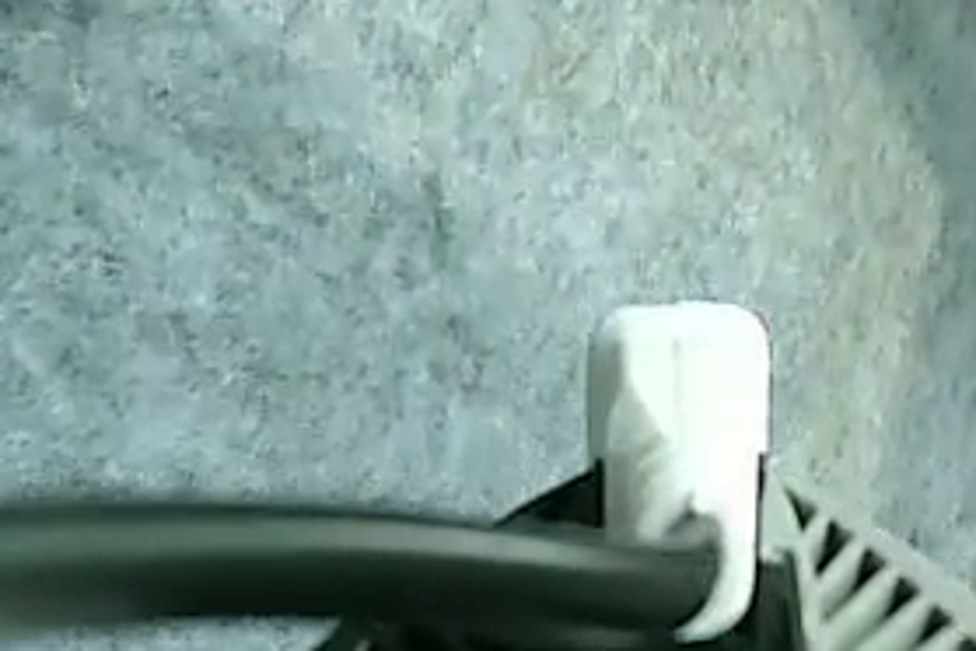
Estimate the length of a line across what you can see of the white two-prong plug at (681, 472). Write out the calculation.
Physical size ~ 1.2 cm
Opposite edges: (603, 472), (764, 472)
Size in the image = 764 - 603 = 161 px
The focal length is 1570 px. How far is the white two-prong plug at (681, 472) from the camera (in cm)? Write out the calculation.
Depth = focal length * physical size / size in the image = 1570 * 1.2 / 161 = 11.7 cm
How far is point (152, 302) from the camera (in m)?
0.216
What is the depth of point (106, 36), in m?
0.202
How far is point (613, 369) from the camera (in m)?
0.118
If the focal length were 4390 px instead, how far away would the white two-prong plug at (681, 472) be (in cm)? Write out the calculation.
Depth = focal length * physical size / size in the image = 4390 * 1.2 / 161 = 32.7 cm
